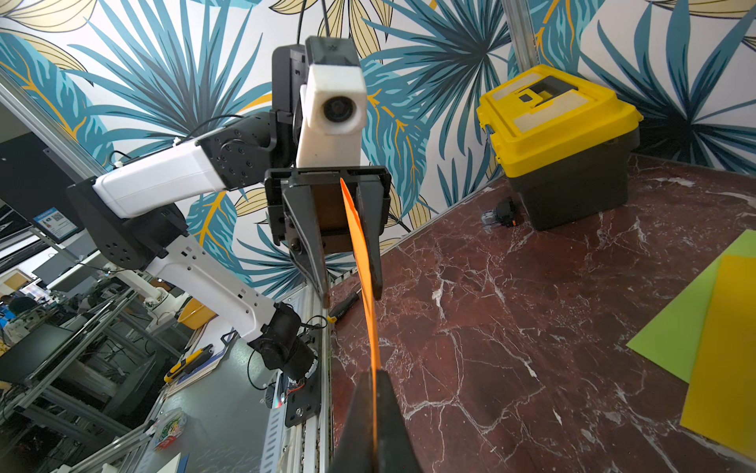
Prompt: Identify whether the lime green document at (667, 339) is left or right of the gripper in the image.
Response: right

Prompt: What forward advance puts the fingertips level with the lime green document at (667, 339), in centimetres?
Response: 15.5 centimetres

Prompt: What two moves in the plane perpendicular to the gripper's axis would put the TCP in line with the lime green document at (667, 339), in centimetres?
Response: 32.9 centimetres to the right, 14.3 centimetres down

